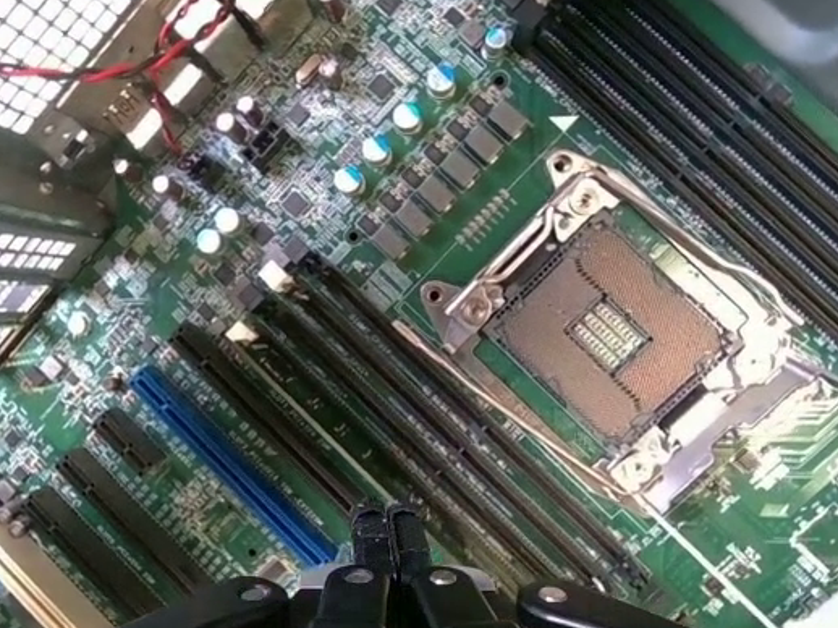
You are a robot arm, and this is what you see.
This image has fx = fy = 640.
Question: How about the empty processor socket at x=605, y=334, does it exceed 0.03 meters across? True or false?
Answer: True

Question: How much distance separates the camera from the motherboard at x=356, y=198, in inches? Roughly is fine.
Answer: About 8 inches.

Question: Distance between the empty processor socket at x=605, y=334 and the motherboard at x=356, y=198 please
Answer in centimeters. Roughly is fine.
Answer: About 9 centimeters apart.

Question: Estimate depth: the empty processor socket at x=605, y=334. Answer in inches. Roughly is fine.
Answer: Approximately 8 inches.

